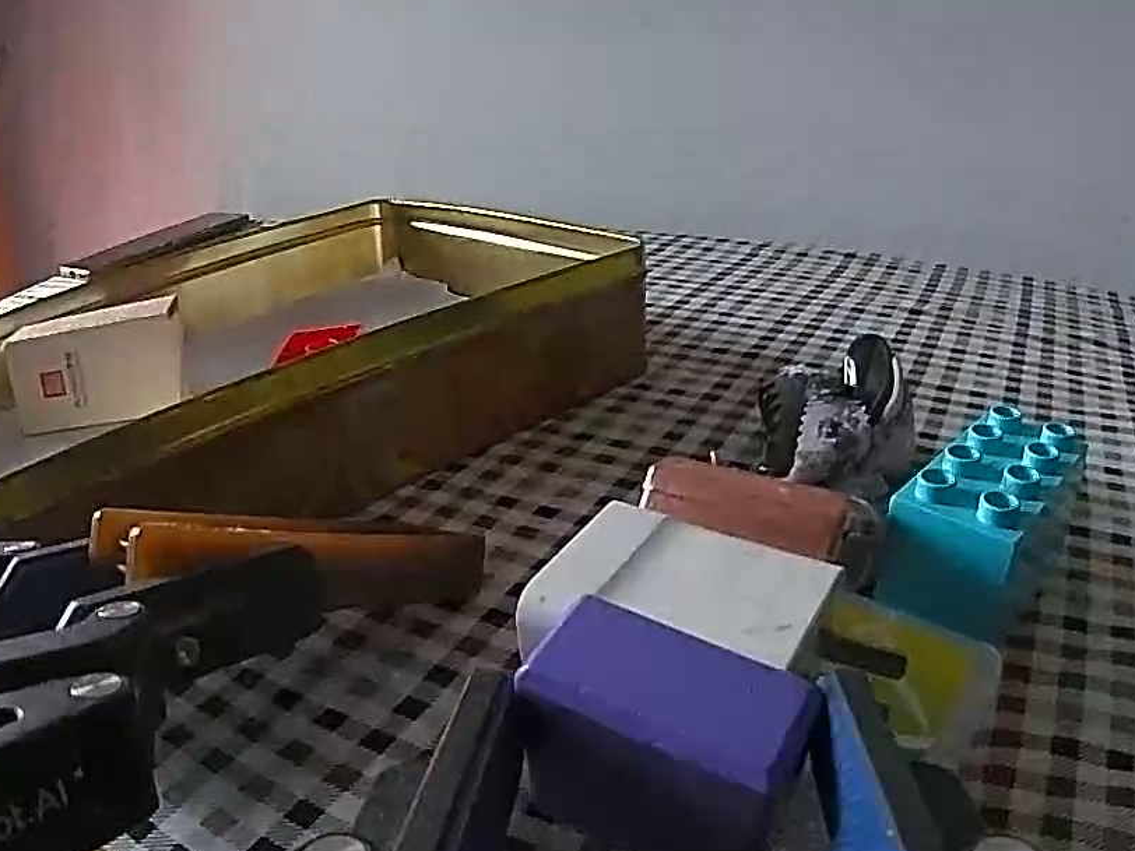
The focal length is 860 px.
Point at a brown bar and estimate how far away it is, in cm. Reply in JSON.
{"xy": [749, 509], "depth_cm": 15.9}
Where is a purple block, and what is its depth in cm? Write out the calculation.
Position in the image: (659, 724)
Endpoints: (516, 688), (791, 796)
Span in the image = √((791 − 516)² + (796 − 688)²) = 295 px
Actual span ≈ 3.8 cm
Distance from the camera = focal length × actual span ÷ span in the image = 860 × 3.8 ÷ 295 = 11.1 cm
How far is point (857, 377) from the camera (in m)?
0.256
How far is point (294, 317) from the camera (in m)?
0.388
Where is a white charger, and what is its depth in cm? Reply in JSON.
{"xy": [692, 577], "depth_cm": 14.3}
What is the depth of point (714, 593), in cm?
13.9
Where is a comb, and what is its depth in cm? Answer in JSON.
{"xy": [414, 569], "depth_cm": 19.0}
